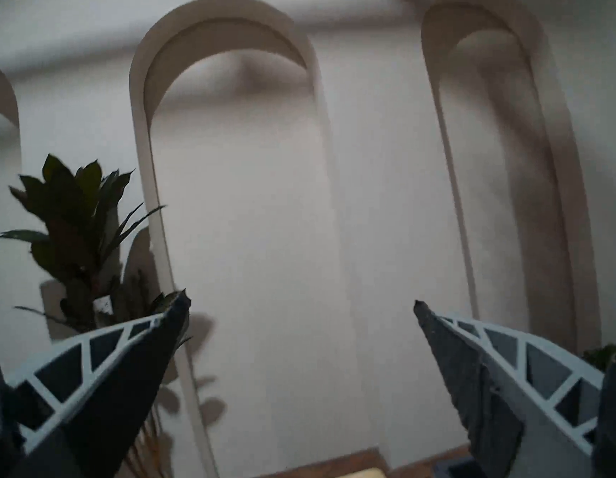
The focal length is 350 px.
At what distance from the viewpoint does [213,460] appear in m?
1.57

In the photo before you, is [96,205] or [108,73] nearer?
[96,205]

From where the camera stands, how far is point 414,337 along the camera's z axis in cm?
149.0

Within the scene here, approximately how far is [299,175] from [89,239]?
2.952ft

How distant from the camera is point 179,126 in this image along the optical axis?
151.8 centimetres

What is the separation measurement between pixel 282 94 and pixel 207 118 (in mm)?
368

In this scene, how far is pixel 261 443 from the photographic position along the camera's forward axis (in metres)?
1.61

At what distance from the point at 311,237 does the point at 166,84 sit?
971 mm

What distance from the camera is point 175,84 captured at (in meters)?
1.51

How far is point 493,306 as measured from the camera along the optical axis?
1756mm

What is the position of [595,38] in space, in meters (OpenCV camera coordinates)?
(1.664, -1.132, 1.617)

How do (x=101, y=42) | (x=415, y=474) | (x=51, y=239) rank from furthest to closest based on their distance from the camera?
(x=415, y=474)
(x=101, y=42)
(x=51, y=239)

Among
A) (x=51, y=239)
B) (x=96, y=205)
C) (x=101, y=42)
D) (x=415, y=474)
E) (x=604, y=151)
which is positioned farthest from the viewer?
(x=604, y=151)

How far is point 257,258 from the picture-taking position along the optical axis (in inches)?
62.29

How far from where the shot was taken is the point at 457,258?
1510mm

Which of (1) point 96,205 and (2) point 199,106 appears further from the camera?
(2) point 199,106

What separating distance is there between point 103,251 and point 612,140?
2.52 m

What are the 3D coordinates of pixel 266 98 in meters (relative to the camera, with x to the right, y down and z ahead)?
(-0.195, -0.653, 1.565)

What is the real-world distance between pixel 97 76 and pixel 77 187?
0.58 metres

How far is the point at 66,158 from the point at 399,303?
1490 millimetres

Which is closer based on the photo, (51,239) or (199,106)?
(51,239)

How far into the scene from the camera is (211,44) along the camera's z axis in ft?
5.00

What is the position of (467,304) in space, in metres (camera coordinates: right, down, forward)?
(0.712, 0.297, 1.520)
